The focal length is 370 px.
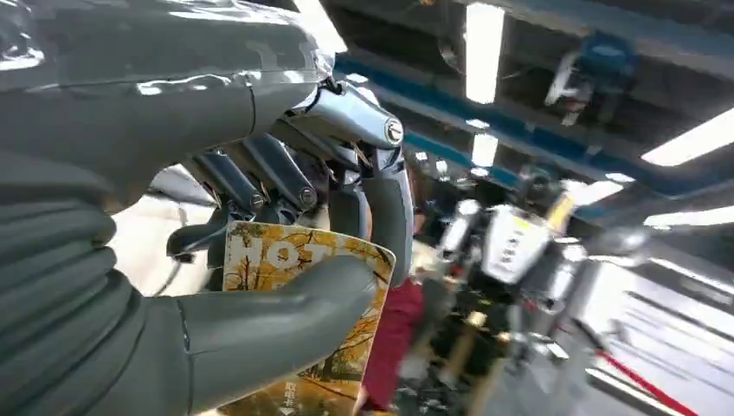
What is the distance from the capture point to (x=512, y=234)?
171.6 cm

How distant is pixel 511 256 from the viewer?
1713 millimetres

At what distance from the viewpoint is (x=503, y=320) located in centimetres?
181.8
